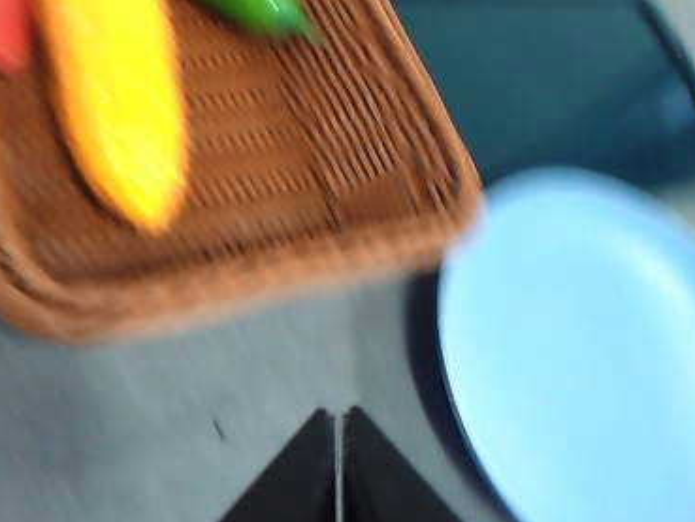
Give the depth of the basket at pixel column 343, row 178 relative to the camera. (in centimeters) 37.5 cm
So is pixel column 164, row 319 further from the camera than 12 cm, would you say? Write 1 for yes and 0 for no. 1
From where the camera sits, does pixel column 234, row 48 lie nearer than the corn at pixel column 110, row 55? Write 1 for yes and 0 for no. 0
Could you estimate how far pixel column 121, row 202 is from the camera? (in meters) 0.306 m
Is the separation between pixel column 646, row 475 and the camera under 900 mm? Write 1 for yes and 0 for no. 1
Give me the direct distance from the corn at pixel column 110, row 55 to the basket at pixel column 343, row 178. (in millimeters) 115 mm
